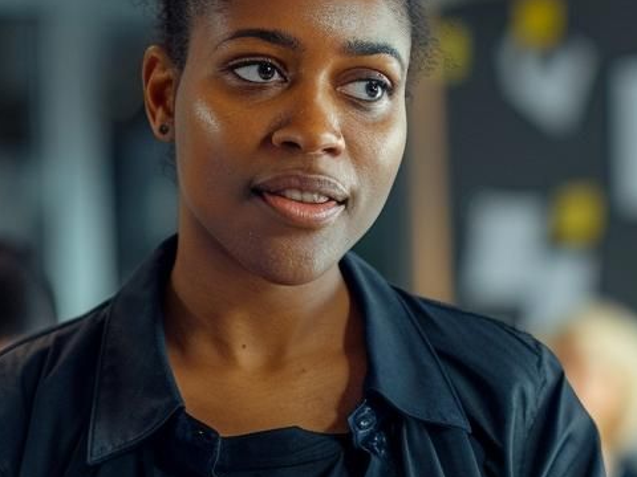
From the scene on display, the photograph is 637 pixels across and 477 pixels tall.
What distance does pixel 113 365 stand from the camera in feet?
5.67

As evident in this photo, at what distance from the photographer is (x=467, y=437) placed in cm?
170

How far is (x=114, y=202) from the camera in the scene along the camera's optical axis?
7997mm

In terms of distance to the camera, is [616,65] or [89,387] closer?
[89,387]

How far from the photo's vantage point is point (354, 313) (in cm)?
181

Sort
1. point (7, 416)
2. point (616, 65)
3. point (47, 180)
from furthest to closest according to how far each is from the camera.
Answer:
1. point (47, 180)
2. point (616, 65)
3. point (7, 416)

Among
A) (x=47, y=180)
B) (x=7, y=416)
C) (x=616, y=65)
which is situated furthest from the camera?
(x=47, y=180)

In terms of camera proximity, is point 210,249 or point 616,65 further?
point 616,65

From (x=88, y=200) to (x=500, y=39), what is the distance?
3.10m

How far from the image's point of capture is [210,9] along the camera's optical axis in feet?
5.83

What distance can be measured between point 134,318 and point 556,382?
41cm

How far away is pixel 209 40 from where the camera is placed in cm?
176

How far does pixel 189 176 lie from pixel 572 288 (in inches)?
131

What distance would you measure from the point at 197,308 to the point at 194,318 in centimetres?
1

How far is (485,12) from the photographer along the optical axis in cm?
533

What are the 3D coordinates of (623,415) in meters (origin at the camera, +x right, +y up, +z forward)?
(0.69, -0.40, 4.11)

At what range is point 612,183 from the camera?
4855mm

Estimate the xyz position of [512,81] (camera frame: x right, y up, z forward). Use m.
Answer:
(0.56, 0.45, 5.20)

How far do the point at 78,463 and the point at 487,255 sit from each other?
3.68m

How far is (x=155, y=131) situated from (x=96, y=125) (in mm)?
6182

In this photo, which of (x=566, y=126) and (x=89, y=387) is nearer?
(x=89, y=387)

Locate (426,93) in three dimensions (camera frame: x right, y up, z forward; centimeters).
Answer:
(32, 43, 542)

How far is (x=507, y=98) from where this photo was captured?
17.1 feet
